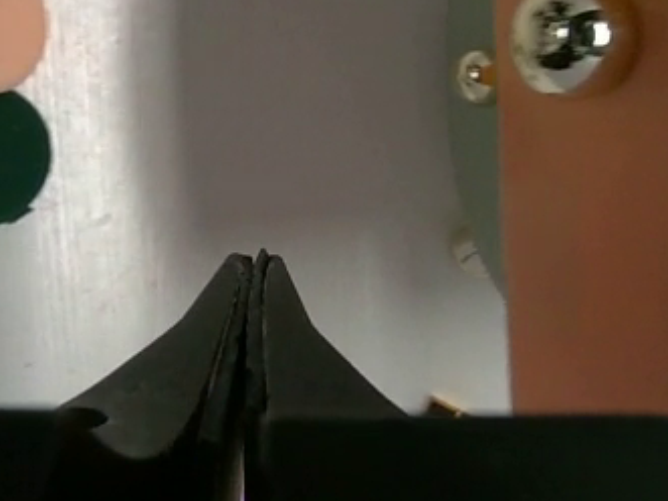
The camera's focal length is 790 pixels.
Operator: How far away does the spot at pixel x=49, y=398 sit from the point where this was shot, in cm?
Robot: Roughly 30.8 cm
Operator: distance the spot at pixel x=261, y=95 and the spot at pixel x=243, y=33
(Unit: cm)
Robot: Roughly 2.7 cm
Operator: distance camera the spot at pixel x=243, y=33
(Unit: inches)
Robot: Roughly 12.7 in
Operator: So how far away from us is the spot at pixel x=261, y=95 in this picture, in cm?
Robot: Roughly 33.1 cm
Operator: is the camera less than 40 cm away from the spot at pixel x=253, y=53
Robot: Yes
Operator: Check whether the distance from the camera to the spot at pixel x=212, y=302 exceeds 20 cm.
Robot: No
